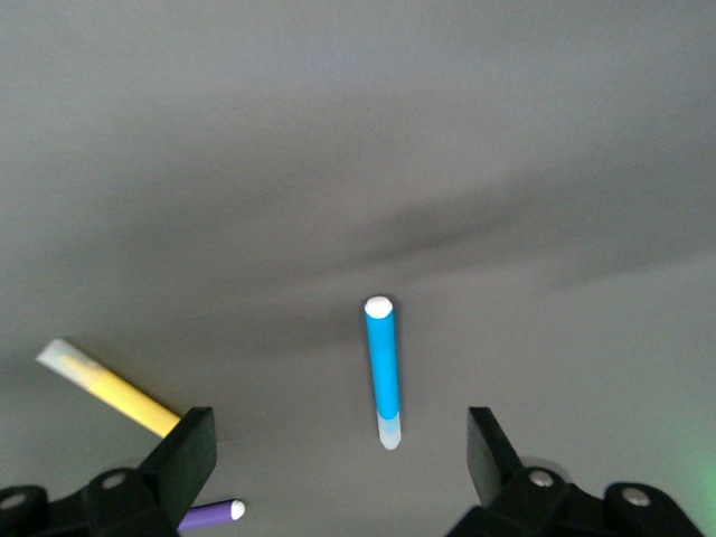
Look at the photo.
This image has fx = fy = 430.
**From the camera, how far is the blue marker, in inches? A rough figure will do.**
approx. 10 in

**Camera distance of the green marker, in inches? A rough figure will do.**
not found

